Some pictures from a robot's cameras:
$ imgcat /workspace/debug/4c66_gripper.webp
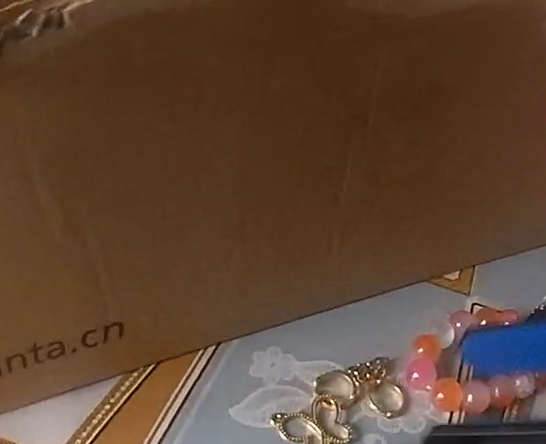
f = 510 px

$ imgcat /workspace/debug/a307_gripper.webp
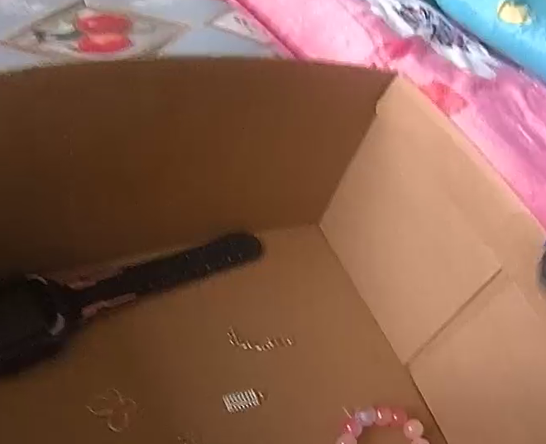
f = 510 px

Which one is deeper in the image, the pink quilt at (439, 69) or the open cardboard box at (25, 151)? the pink quilt
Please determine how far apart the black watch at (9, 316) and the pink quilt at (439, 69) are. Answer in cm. 43.6 cm
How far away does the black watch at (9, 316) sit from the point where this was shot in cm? 19.5 cm
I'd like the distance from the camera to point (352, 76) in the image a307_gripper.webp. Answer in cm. 22.9 cm
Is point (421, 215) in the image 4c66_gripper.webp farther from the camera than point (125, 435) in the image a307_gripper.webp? no
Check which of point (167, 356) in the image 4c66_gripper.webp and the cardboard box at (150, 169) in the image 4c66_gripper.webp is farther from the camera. point (167, 356) in the image 4c66_gripper.webp
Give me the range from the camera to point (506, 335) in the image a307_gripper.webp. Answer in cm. 20.0 cm
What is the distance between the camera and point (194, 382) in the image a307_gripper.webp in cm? 21.3 cm
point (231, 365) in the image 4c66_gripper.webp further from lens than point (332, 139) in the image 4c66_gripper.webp yes
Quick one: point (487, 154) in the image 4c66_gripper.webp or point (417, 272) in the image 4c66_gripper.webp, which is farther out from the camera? point (417, 272) in the image 4c66_gripper.webp
